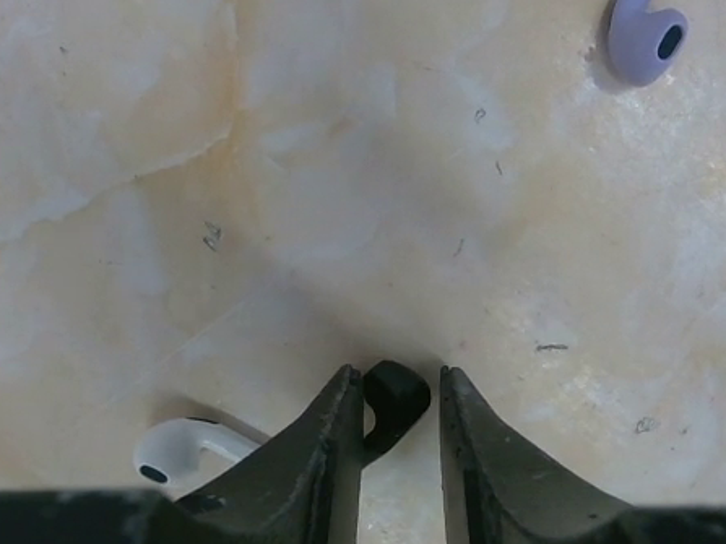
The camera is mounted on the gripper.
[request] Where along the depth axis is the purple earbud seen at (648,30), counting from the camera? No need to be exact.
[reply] 0.12m.
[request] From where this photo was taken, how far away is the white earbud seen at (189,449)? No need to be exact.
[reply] 0.15m.
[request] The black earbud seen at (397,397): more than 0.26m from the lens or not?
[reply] No.
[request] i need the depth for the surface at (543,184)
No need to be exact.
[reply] 0.14m.
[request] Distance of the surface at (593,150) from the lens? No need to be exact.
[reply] 0.14m.
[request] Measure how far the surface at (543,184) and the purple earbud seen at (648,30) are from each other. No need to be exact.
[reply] 0.04m.
